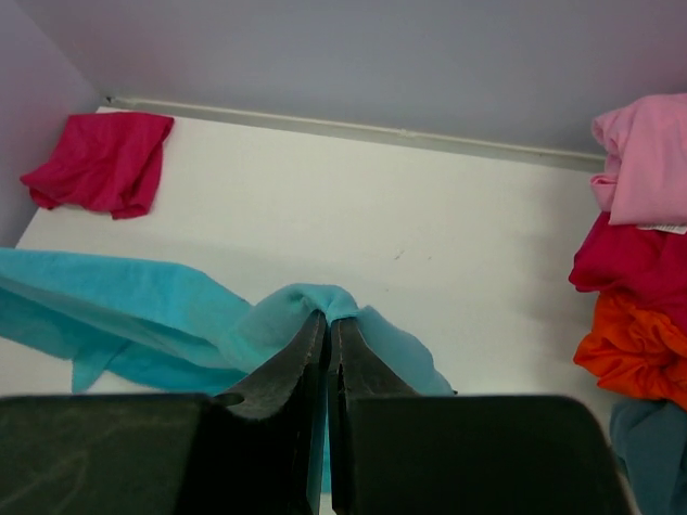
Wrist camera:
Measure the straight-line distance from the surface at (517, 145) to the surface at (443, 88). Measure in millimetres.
About 153 mm apart.

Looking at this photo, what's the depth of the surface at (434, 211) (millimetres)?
About 634 mm from the camera.

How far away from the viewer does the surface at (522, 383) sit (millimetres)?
Estimated at 520 mm.

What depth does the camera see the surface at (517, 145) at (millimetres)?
The depth is 657 mm.

